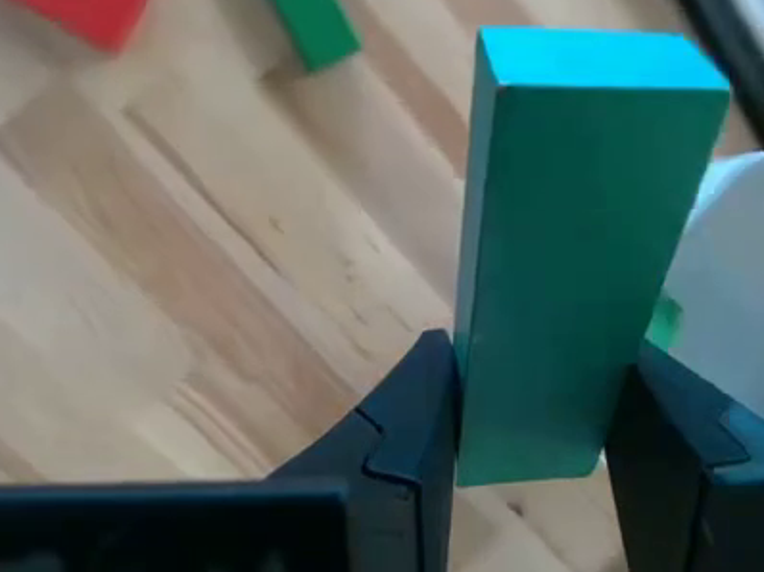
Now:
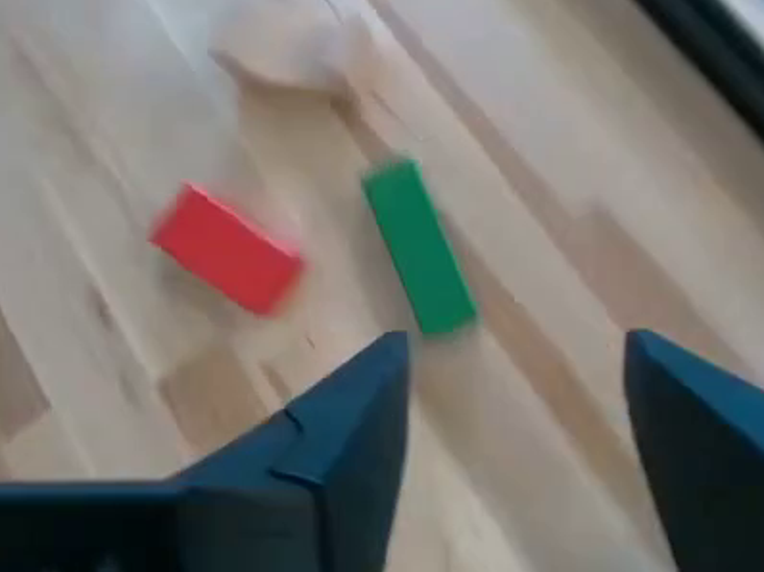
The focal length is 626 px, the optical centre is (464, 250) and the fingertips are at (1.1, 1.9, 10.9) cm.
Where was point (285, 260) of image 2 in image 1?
out of view
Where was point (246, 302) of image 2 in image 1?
[83, 32]
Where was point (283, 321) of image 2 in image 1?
[135, 56]
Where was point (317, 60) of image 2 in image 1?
out of view
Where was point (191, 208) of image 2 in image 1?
out of view
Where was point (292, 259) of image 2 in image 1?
out of view
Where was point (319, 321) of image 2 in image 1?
[179, 54]
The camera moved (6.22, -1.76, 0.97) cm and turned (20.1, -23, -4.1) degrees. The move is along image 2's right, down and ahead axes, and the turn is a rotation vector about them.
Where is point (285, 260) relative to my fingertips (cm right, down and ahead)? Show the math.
In image 1: out of view, so can't triangulate
Depth by eye ≈ 26.5 cm
Right of the camera = (x - centre x) × depth / focal length = (285 - 464) × 26.5 / 626 = -7.6 cm
Down from the camera = (y - centre y) × depth / focal length = (260 - 250) × 26.5 / 626 = 0.4 cm
From the fingertips = (right, down, depth) - fingertips = (-7.6, 0.4, 26.5) - (1.1, 1.9, 10.9) = (-8.7, -1.5, 15.6) cm
Between the fingers? no
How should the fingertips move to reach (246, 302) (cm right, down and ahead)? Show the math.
In image 1: (83, 32)
Lens distortion: small
Corrected for the turn = (83, 32) rotated by (-20.1, 23, 4.1) degrees = (391, 261)
Shift in x = 391 - 246 = 145 px
Pixels from centre = 391 - 464 = -73 px
Depth = (focal length × move right - pixels from centre × move ahead) / shift = (626 × 6.22 - (-73) × 0.97) / 145 = (3893.72 - (-70.81)) / 145 = 3964.53 / 145 = 27.3 cm
Right of the camera = (x - centre x) × depth / focal length = (246 - 464) × 27.3 / 626 = -9.5 cm
Down from the camera = (y - centre y) × depth / focal length = (302 - 250) × 27.3 / 626 = 2.3 cm
From the fingertips = (right, down, depth) - fingertips = (-9.5, 2.3, 27.3) - (1.1, 1.9, 10.9) = (-10.6, 0.4, 16.4) cm
Between the fingers? no
